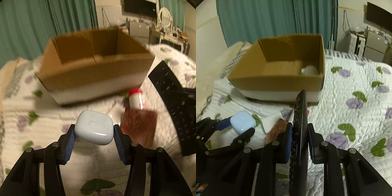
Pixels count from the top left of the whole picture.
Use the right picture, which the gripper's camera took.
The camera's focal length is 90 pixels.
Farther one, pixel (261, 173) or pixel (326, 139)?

pixel (326, 139)

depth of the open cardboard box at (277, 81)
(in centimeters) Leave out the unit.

16.4

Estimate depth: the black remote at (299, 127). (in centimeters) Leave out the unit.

9.8

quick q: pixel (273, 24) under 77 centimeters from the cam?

no

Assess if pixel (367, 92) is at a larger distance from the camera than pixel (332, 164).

yes

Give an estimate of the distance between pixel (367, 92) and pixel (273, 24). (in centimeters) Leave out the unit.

158.8

